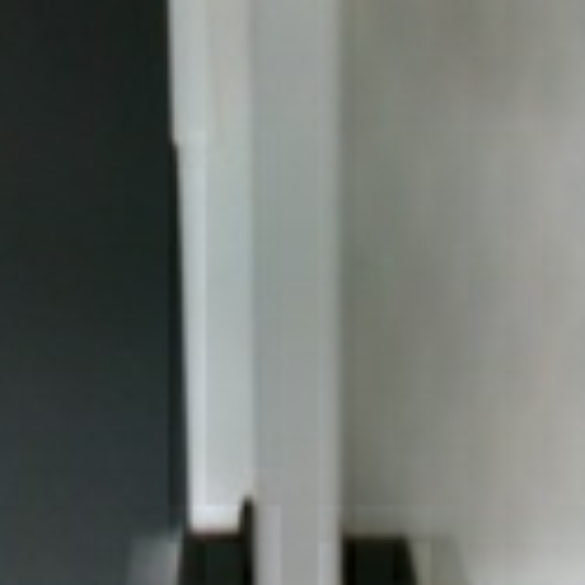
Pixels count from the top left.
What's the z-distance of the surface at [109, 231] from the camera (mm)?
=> 131
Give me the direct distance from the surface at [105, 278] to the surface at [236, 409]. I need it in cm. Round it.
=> 5
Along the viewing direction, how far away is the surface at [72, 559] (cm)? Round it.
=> 14
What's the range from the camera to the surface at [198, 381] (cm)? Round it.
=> 9
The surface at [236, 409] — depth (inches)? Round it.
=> 3
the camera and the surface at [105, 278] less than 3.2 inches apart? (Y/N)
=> N
